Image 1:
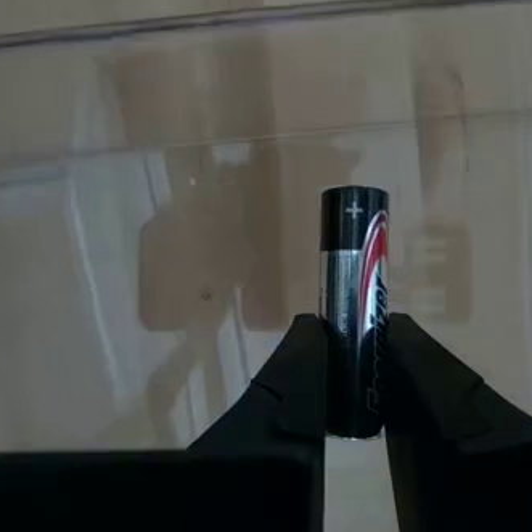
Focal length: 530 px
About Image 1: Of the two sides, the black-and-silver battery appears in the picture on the right.
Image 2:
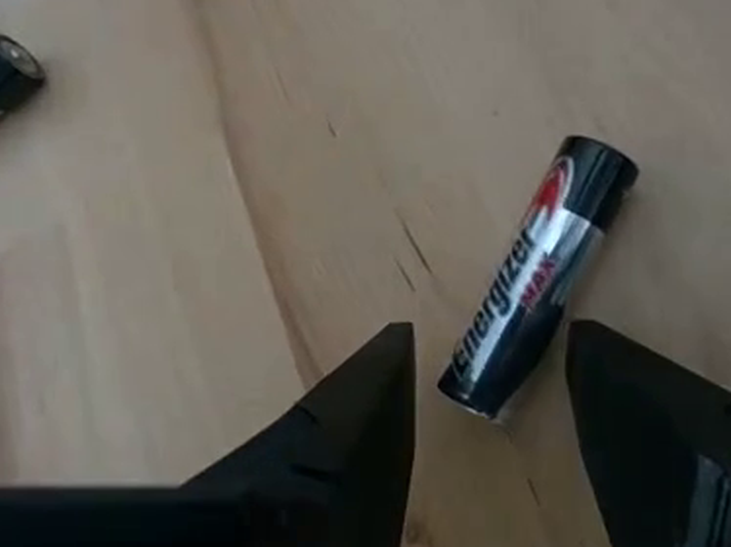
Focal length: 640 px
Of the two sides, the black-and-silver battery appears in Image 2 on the right.
